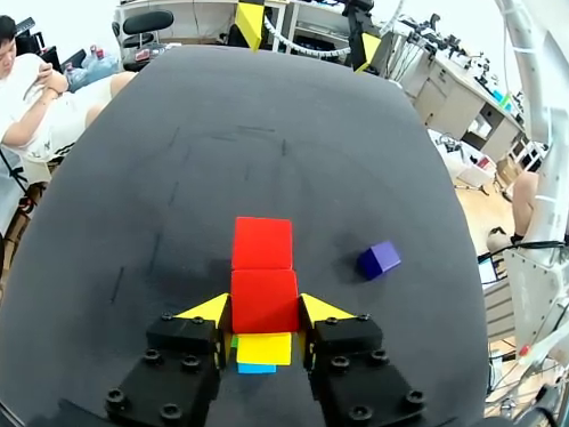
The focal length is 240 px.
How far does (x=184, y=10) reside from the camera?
178.1 centimetres

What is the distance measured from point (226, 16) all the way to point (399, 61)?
76.29 inches

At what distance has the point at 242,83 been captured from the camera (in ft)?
1.39

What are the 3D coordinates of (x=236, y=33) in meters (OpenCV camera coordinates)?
(-0.397, -1.620, 1.691)

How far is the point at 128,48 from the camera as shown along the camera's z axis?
1509mm

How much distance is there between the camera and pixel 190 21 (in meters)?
1.91

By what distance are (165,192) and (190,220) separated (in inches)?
2.09

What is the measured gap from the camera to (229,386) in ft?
0.56

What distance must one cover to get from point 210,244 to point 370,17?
0.954 feet

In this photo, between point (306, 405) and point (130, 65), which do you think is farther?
point (130, 65)

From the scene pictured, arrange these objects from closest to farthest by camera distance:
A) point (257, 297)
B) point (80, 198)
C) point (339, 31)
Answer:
point (257, 297)
point (80, 198)
point (339, 31)

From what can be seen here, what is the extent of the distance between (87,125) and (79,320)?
0.83 meters

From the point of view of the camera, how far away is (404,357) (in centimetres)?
20.9

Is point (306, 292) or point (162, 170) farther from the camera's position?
point (162, 170)

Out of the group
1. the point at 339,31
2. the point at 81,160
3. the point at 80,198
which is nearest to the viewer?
the point at 80,198

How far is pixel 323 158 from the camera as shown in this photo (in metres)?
0.34

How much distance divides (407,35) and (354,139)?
94.74 inches

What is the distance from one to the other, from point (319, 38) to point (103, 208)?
9.313 ft

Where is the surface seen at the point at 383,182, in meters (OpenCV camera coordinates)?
(0.152, -0.047, 0.344)

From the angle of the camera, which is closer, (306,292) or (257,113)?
(306,292)

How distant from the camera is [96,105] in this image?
0.65 metres

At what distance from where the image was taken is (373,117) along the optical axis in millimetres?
446

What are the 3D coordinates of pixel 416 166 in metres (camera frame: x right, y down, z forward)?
(0.245, -0.084, 0.389)
